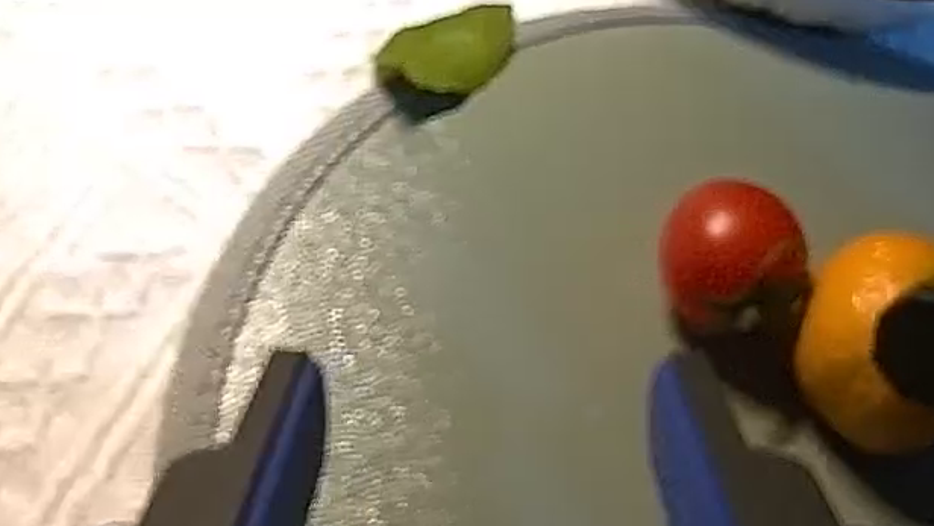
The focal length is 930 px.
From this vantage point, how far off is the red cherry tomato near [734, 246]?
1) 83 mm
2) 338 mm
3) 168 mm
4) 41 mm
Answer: 3
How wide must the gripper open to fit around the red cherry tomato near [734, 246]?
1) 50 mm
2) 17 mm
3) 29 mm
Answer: 3
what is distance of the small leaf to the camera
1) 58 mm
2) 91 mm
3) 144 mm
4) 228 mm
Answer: 4
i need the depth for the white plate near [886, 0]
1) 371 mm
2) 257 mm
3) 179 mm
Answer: 2
